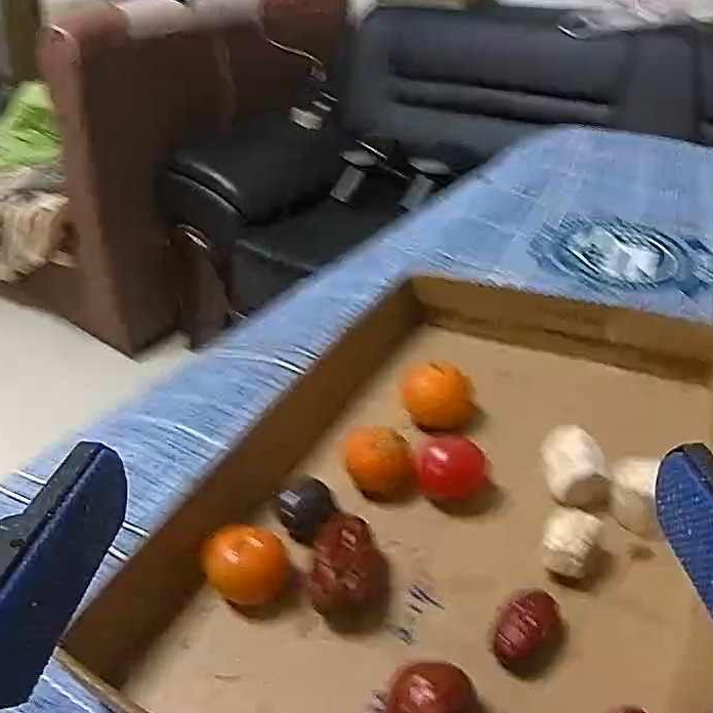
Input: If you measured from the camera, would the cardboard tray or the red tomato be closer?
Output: the cardboard tray
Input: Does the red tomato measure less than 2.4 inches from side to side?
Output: yes
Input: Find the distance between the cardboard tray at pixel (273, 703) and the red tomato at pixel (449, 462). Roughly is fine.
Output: 5 inches
